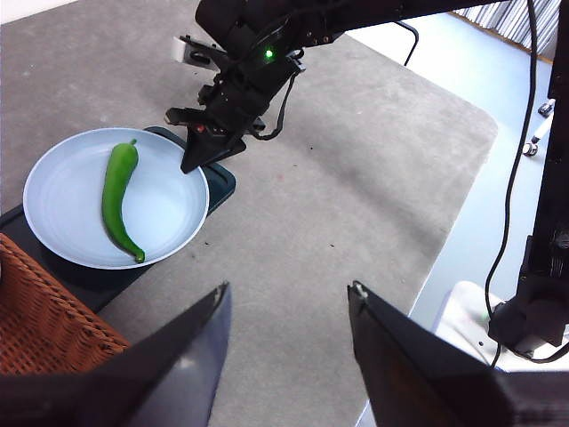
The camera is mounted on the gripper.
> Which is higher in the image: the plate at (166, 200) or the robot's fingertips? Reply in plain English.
In the image, the plate at (166, 200) appears higher than the robot's fingertips.
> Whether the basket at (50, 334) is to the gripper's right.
no
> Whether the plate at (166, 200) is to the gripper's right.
no
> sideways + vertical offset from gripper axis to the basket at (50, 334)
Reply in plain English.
The in-plane displacement from the gripper axis to the basket at (50, 334) amounts to 8.8 inches to the left and 6.5 inches down.
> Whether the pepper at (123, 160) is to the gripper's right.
no
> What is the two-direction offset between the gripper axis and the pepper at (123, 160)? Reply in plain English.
It's 8.4 inches to the left and 1.8 inches down.
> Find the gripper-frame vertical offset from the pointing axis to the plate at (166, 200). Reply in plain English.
The gripper's vertical error to the plate at (166, 200), expressed in its own frame, is 3.7 inches down.
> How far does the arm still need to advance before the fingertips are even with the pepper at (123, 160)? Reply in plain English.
Estimated 15.4 inches.
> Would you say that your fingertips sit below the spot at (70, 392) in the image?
No.
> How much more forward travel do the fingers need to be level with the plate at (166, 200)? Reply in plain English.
15.0 inches or so.
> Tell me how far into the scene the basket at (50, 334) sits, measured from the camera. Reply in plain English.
The depth is 14.9 inches.
